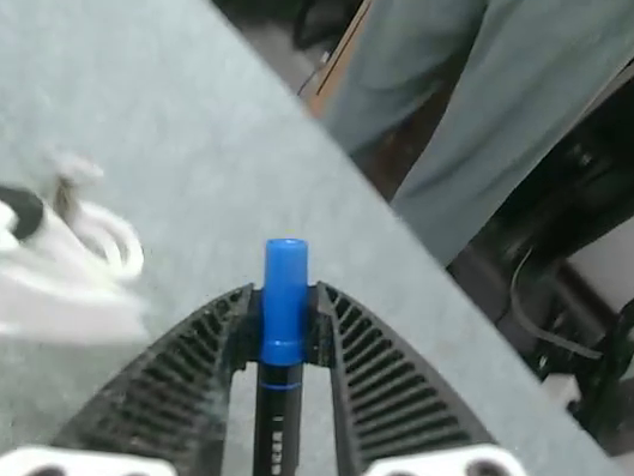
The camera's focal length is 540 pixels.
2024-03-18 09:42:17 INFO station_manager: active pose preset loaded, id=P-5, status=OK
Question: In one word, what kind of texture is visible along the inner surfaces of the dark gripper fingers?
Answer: Ridged

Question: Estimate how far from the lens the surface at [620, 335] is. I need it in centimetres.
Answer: 140.9

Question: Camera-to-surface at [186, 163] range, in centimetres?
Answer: 50.4

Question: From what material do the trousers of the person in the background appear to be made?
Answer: Grey fabric

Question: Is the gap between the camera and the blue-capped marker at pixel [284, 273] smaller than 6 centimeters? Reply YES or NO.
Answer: NO

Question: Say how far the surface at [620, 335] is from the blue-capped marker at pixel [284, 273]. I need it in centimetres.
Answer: 151.3

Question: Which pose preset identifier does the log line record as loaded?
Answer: Preset P-5

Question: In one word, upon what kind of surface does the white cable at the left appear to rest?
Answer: Table

